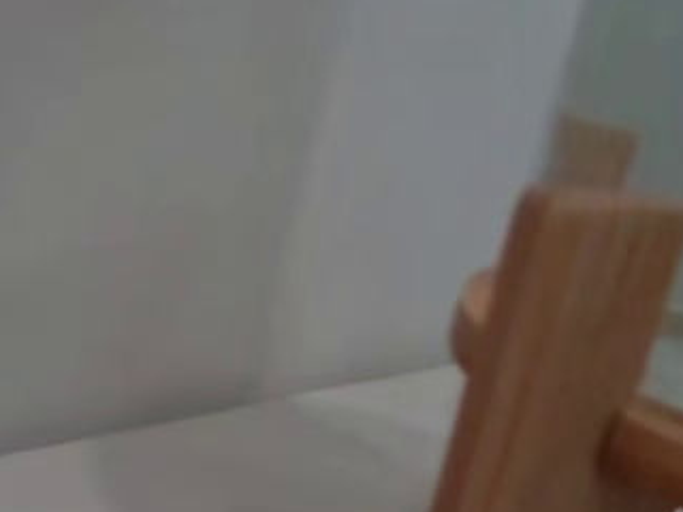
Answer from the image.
Prompt: need distance the surface at [357, 229] to the surface at [122, 163]
Answer in centimeters. Return JSON.
Response: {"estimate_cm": 13.1}

Prompt: Compared with the surface at [637, 225], is the surface at [316, 353] closer to the camera? Return JSON.
Response: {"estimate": false}

Prompt: Checking: how far is the surface at [477, 199] from my camera right now? Answer in centimeters. Return JSON.
Response: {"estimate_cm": 56.9}

Prompt: Tell me how far into the scene the surface at [105, 250] sits, measured from the camera. Answer in centimeters. Return JSON.
Response: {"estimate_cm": 41.9}

